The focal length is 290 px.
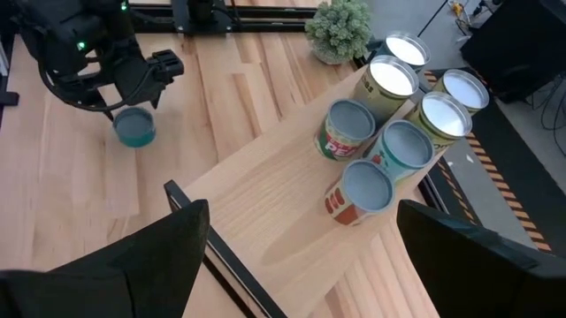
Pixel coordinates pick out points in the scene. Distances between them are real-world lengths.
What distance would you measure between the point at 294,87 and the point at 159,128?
11.84 inches

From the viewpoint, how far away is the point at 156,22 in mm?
622

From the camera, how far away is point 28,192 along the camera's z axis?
1.399ft

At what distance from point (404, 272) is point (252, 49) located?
0.571m

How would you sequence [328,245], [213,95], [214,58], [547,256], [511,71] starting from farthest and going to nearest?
1. [511,71]
2. [214,58]
3. [213,95]
4. [328,245]
5. [547,256]

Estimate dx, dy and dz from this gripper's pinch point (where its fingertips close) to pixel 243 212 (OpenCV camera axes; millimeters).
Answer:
(-54, 41, 224)

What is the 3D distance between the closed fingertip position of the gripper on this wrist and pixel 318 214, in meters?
0.252

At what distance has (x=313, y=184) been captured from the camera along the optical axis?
373 mm

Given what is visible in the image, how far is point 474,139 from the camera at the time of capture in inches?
75.67

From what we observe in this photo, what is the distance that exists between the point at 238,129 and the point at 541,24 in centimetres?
231.3

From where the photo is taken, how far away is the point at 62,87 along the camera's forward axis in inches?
14.83

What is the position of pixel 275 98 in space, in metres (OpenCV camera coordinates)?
(-0.011, -0.136, 0.620)

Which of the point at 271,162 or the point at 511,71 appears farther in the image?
the point at 511,71

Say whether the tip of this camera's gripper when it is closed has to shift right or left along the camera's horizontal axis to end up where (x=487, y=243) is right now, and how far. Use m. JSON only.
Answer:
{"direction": "right", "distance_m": 0.040}

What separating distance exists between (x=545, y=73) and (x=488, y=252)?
8.501 feet

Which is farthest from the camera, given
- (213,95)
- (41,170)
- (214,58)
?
(214,58)

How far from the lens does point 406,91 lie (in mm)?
353

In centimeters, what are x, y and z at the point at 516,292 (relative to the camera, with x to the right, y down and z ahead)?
(5.0, 2.8, 6.0)

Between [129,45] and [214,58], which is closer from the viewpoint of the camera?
[129,45]

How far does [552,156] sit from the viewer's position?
200.8 cm

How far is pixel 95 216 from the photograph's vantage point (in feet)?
1.415

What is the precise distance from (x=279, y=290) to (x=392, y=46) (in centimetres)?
34.5

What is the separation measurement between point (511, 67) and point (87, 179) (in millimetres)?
2614

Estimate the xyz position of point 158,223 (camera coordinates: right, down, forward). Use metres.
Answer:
(-0.035, 0.018, 0.082)

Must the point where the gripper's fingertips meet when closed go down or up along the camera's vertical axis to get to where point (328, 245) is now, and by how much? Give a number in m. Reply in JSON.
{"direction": "down", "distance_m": 0.081}

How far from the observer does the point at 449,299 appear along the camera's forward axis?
0.079 m

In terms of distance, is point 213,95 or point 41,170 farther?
point 213,95
